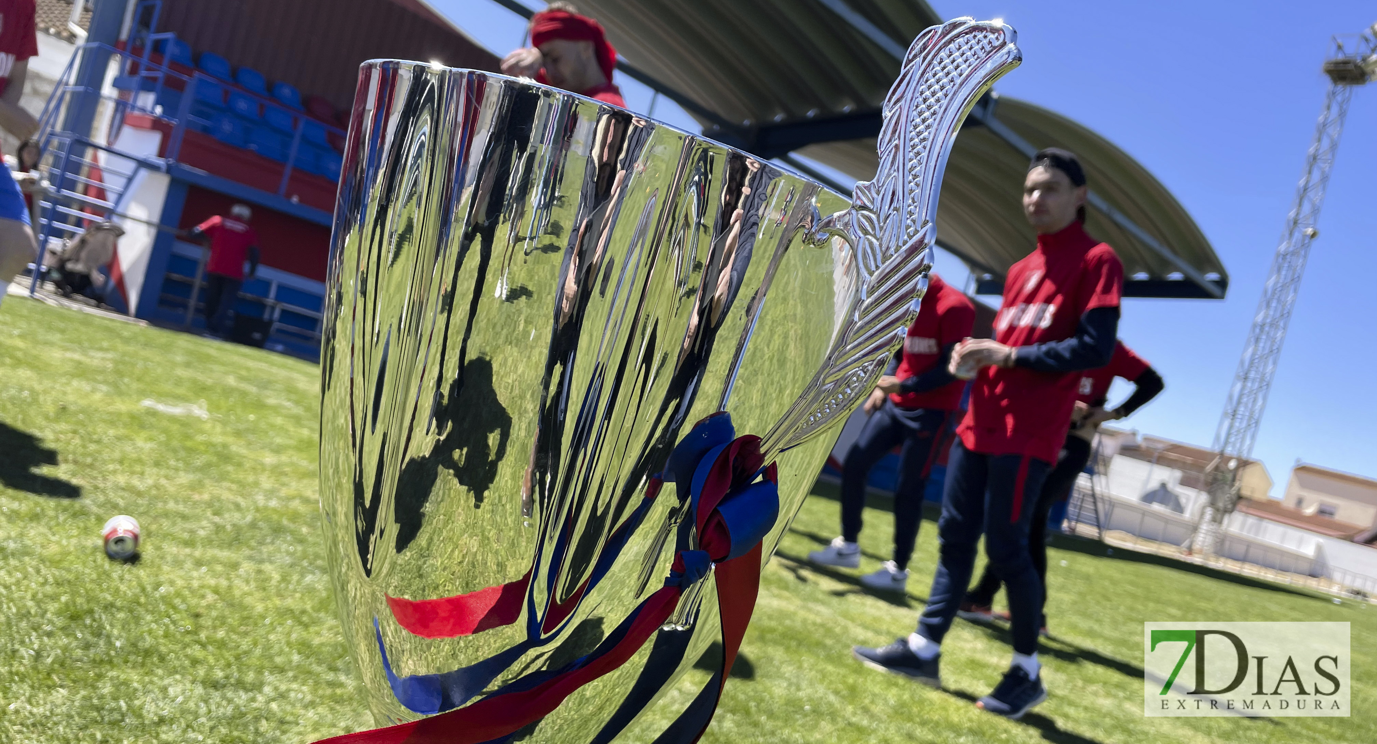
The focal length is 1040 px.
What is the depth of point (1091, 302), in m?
3.03
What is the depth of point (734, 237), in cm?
134.1
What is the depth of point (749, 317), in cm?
137.7
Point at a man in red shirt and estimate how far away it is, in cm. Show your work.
Location: (1018, 425)
Opposite edges: (976, 706), (1080, 165)
Span in the image = sqrt((1080 - 976)^2 + (706 - 165)^2) = 551 px
Physical span: about 169.6 cm
Depth = focal length * physical span / span in the image = 1040 * 169.6 / 551 = 320.1 cm
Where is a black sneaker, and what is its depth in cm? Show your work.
Location: (899, 662)
Opposite edges: (851, 648), (941, 679)
Span in the image = sqrt((941 - 851)^2 + (679 - 648)^2) = 95 px
Physical span: about 31.1 cm
Depth = focal length * physical span / span in the image = 1040 * 31.1 / 95 = 340.5 cm
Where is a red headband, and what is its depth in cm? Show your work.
Location: (574, 33)
Opposite edges: (530, 17), (616, 54)
Span in the image = sqrt((616 - 530)^2 + (54 - 17)^2) = 94 px
Physical span: about 19.2 cm
Depth = focal length * physical span / span in the image = 1040 * 19.2 / 94 = 212.4 cm
